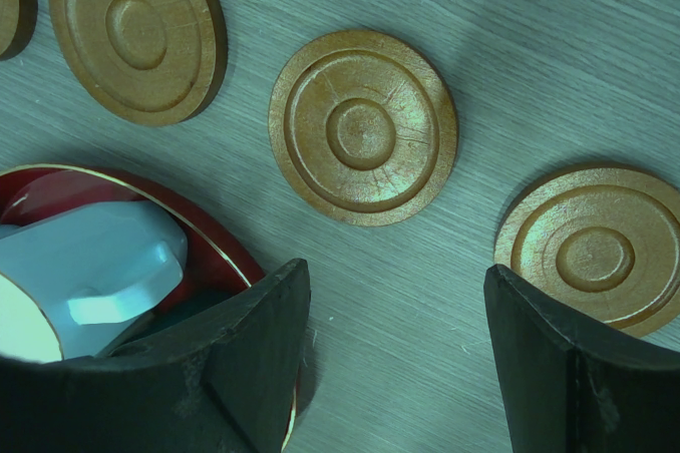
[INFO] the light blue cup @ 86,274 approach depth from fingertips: 38 millimeters
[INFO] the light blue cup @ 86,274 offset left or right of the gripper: left: 161 millimeters
